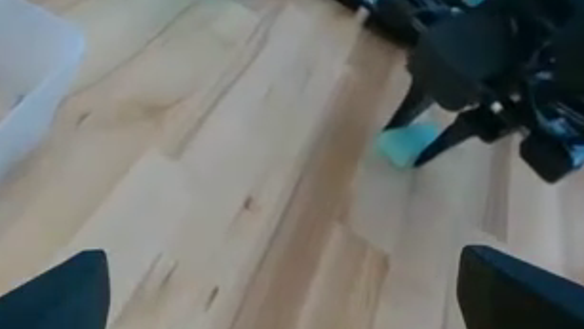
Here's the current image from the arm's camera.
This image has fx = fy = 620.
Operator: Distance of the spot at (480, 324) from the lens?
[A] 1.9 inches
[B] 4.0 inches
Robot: B
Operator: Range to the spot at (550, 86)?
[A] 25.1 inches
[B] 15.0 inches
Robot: B
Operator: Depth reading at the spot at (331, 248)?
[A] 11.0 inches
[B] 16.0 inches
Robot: B
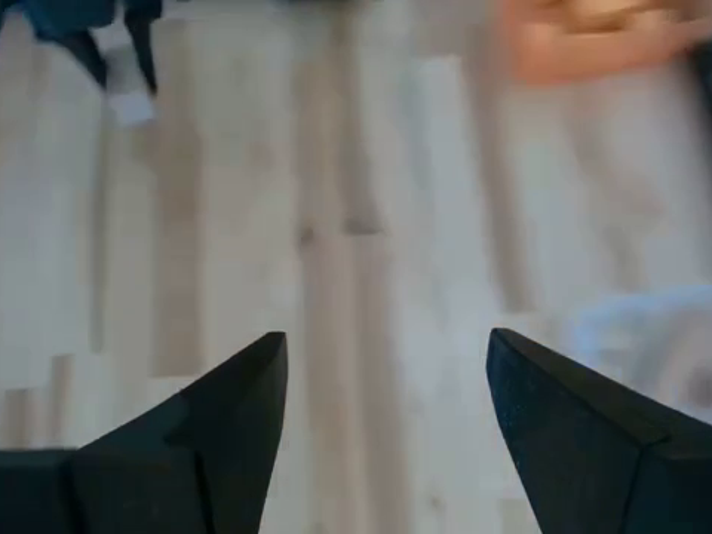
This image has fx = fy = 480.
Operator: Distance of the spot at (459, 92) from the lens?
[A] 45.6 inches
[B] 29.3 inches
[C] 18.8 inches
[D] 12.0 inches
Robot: C
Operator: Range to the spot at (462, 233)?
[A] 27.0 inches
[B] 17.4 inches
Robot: B
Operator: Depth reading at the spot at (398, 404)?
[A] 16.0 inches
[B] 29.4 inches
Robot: A
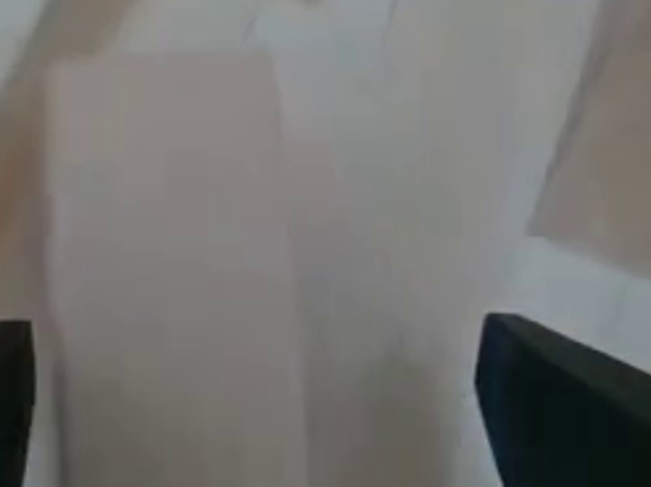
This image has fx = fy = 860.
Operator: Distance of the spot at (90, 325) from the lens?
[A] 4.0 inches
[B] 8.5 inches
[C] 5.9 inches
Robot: A
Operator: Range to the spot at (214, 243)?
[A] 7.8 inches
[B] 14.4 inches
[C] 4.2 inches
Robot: C
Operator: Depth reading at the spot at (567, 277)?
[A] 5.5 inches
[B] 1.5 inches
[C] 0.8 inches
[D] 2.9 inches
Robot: A
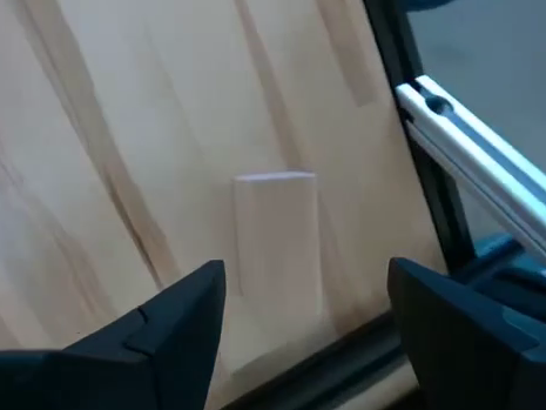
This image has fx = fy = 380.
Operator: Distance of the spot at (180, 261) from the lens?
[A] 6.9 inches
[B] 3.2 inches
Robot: A
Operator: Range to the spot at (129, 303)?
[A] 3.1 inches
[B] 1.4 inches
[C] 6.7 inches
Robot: C
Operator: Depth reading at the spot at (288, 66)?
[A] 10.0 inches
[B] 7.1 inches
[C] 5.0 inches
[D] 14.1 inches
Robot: B
